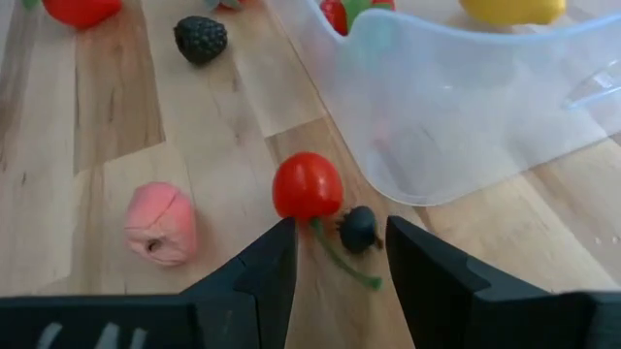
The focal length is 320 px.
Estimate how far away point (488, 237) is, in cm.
11.5
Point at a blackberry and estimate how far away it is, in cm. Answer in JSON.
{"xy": [201, 42], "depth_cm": 16.3}
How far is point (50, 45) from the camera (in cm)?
19.7
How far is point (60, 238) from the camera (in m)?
0.128
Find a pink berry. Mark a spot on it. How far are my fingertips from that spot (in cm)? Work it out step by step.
Where the fingertips would meet: pixel (345, 229), depth ≈ 10.9 cm
Pink berry: pixel (160, 223), depth ≈ 10.3 cm
Ahead = object depth − fingertip depth = 10.3 − 10.9 = -0.6 cm
Right of the fingertips ≈ -6.1 cm
Down from the fingertips ≈ -0.3 cm
Distance = √(ahead² + right² + down²) = √((-0.6)² + (-6.1)² + (-0.3)²) = 6.1 cm
